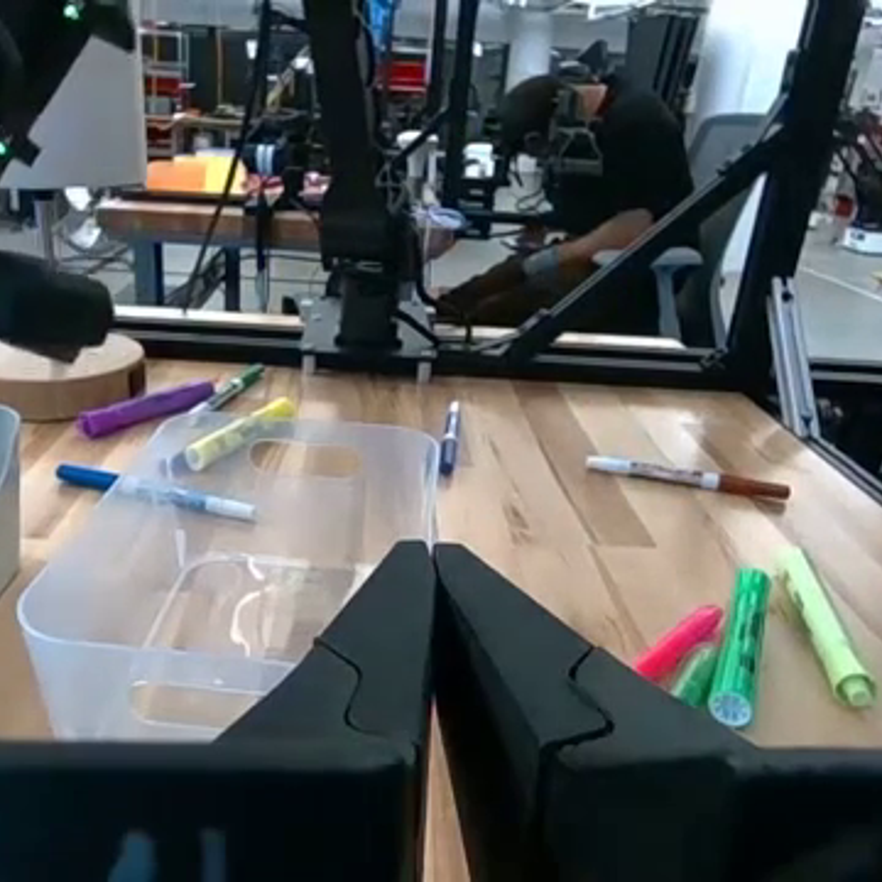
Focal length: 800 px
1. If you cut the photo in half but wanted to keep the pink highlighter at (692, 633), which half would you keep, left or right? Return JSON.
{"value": "right"}
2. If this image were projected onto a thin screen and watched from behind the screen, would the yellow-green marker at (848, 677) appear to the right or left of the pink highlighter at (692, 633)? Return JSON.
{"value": "left"}
